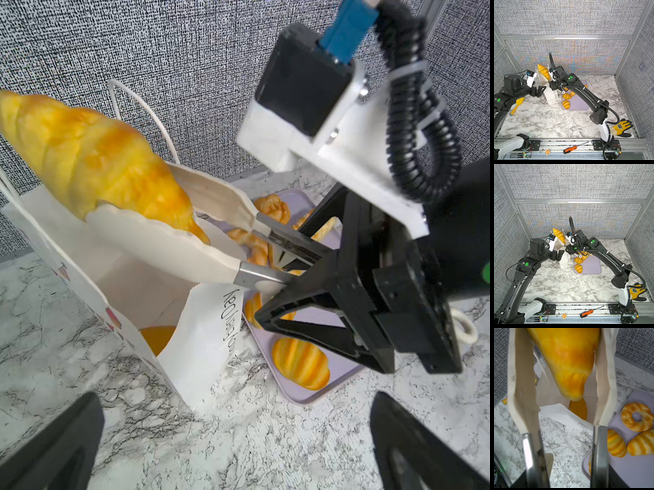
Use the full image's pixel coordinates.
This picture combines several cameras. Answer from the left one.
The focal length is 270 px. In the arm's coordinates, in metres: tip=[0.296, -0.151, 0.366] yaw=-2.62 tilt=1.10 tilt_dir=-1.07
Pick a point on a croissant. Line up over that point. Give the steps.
Croissant: at (91, 161)
Going straight down, the gripper lands at: (220, 452)
Offset right in the image ~ -0.074 m
Offset up in the image ~ 0.106 m
Image right, in the arm's axes = (cos(yaw), sin(yaw)) = (cos(-2.62), sin(-2.62)) = (-0.867, -0.498)
Image up, in the arm's axes = (-sin(yaw), cos(yaw)) = (0.498, -0.867)
Move = offset right * image right + offset up * image up = -0.074 * (-0.867, -0.498) + 0.106 * (0.498, -0.867) = (0.117, -0.055) m
Target = tip + move = (0.296, -0.151) + (0.117, -0.055) = (0.413, -0.206) m
Distance to move = sqrt(0.117**2 + (-0.055)**2) = 0.129 m
Already lined up (within 0.02 m)? 0.129 >= 0.02, so no
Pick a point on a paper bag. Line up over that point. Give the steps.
Paper bag: at (197, 352)
Going straight down, the gripper lands at: (220, 452)
Offset right in the image ~ -0.025 m
Offset up in the image ~ 0.071 m
Image right, in the arm's axes = (cos(yaw), sin(yaw)) = (cos(-2.62), sin(-2.62)) = (-0.867, -0.498)
Image up, in the arm's axes = (-sin(yaw), cos(yaw)) = (0.498, -0.867)
Move = offset right * image right + offset up * image up = -0.025 * (-0.867, -0.498) + 0.071 * (0.498, -0.867) = (0.057, -0.049) m
Target = tip + move = (0.296, -0.151) + (0.057, -0.049) = (0.353, -0.200) m
Distance to move = sqrt(0.057**2 + (-0.049)**2) = 0.075 m
Already lined up (within 0.02 m)? 0.075 >= 0.02, so no
